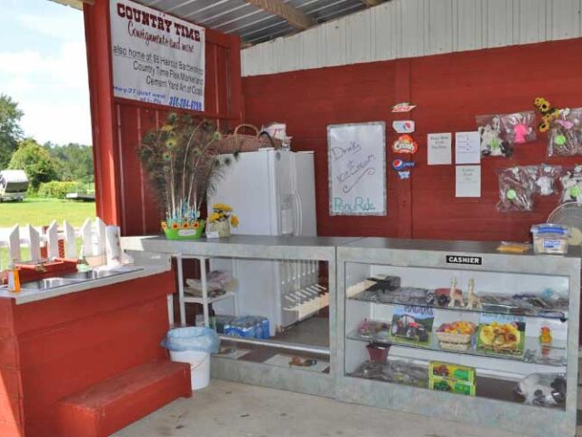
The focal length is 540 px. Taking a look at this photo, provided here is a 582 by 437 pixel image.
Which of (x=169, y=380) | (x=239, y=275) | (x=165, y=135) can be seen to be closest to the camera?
(x=169, y=380)

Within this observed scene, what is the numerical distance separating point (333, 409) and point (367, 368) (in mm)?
431

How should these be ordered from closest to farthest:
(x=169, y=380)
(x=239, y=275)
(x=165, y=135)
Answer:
(x=169, y=380)
(x=165, y=135)
(x=239, y=275)

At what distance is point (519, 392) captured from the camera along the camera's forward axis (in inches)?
137

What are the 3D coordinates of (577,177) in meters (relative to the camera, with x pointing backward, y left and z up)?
(-4.81, -2.59, 0.37)

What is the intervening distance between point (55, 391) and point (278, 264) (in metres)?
2.38

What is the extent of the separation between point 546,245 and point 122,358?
9.71ft

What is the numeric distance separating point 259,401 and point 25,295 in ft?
5.70

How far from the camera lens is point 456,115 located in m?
5.32

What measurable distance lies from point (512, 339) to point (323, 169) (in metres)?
3.10

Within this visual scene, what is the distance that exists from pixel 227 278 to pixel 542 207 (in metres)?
3.05

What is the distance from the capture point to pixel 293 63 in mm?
6165

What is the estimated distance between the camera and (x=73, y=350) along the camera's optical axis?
3506 mm

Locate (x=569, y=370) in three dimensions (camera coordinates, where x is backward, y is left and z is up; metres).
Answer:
(-3.14, -1.64, -0.89)

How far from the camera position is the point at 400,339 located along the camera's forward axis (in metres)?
3.77

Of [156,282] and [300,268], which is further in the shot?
[300,268]

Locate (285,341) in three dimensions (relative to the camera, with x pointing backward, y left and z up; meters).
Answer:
(-4.40, 0.04, -1.00)

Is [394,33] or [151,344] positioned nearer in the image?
[151,344]

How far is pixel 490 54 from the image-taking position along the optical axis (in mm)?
5135

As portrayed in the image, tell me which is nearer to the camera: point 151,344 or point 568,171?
point 151,344

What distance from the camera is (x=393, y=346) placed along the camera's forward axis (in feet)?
13.6

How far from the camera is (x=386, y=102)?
5.66 metres

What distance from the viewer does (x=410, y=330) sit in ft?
12.4
